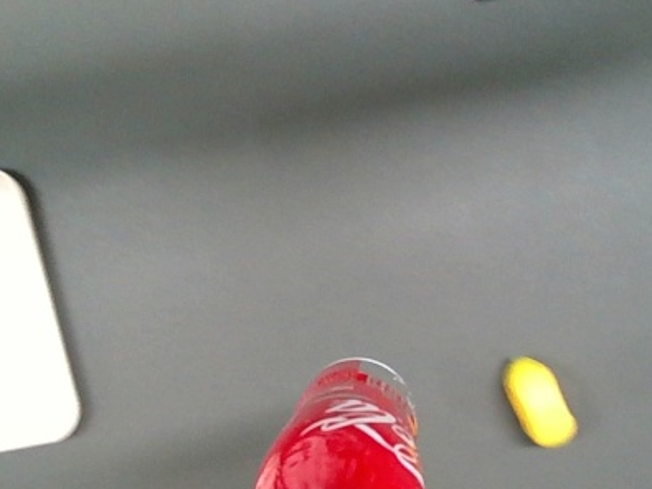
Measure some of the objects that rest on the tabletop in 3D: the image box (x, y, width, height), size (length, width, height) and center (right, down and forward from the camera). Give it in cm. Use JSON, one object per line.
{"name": "yellow foam earplug", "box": [503, 357, 75, 91], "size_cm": [8.0, 4.5, 5.5], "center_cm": [19.0, 14.1, 55.8]}

